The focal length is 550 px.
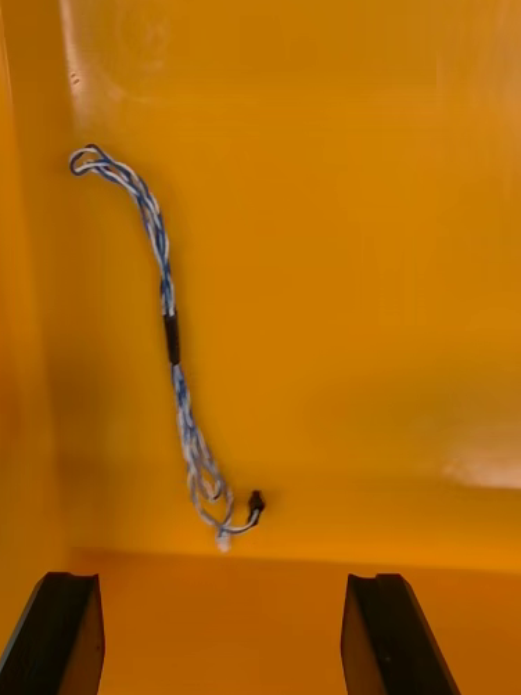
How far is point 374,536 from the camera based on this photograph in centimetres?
23.8

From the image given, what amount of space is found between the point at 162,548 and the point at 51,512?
5.1 cm

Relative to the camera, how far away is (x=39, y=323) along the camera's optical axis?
0.655ft

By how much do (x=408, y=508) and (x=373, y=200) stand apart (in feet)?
0.421

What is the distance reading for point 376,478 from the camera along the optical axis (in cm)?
22.6

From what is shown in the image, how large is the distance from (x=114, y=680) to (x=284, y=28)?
8.89 inches

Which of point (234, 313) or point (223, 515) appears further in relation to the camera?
point (223, 515)

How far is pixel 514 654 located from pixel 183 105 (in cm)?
23.1

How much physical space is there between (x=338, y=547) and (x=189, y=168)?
169 millimetres

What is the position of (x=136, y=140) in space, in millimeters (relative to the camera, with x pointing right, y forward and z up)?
(-41, 174, 68)

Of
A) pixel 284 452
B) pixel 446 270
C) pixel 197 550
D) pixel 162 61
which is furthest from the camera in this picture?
pixel 197 550

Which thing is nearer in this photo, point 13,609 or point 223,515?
point 13,609

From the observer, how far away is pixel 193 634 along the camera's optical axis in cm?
21.3

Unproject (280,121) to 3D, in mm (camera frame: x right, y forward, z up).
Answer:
(6, 171, 72)

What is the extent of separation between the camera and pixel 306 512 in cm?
23.4

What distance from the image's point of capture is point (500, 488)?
0.227 m

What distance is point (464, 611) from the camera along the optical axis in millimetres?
230

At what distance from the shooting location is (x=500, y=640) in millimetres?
219

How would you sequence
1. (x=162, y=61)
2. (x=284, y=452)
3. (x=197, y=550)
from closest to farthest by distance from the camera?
(x=162, y=61) → (x=284, y=452) → (x=197, y=550)

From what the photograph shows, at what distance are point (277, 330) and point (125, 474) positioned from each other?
9.1 cm

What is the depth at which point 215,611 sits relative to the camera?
0.223 m

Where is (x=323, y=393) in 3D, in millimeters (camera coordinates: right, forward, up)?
(24, 211, -17)
